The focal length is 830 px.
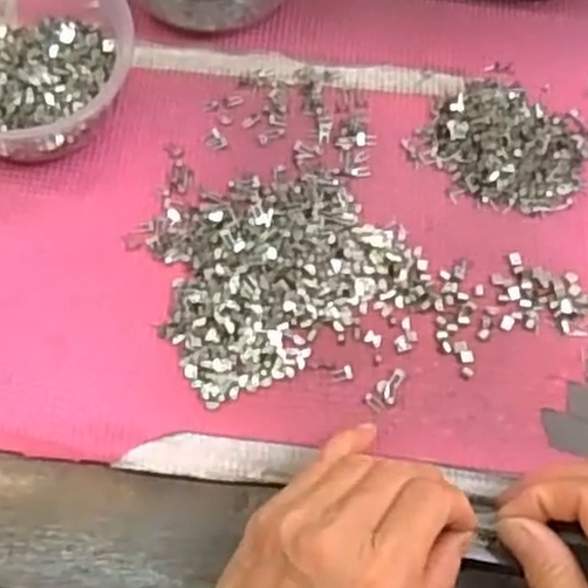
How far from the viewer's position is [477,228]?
432 millimetres

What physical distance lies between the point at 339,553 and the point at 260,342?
0.133 meters

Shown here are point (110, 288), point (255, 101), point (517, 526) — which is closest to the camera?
point (517, 526)

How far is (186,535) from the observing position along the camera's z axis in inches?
14.96

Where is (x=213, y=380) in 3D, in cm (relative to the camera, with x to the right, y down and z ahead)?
(-3.8, 4.1, 39.5)

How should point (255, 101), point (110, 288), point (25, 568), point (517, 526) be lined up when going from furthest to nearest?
point (255, 101) → point (110, 288) → point (25, 568) → point (517, 526)

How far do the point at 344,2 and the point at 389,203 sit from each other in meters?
0.136

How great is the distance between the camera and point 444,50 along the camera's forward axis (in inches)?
18.81

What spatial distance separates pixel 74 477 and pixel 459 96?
0.285 metres

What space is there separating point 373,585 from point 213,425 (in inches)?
5.01

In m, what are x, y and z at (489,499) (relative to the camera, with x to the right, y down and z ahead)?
(0.089, 0.094, 0.377)

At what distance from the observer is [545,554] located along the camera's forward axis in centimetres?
32.6

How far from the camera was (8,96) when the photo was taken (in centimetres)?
42.0

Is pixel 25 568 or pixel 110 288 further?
pixel 110 288

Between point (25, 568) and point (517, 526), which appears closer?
point (517, 526)

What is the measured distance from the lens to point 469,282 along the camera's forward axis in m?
0.418

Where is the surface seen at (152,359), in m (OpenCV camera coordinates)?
(-0.068, 0.031, 0.402)

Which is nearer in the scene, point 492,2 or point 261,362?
point 261,362

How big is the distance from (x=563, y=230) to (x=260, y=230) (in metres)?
0.160

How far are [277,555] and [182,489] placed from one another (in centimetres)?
9.3

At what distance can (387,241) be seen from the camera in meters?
0.425

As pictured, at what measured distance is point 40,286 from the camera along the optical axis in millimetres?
417

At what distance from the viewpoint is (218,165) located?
44.3 cm
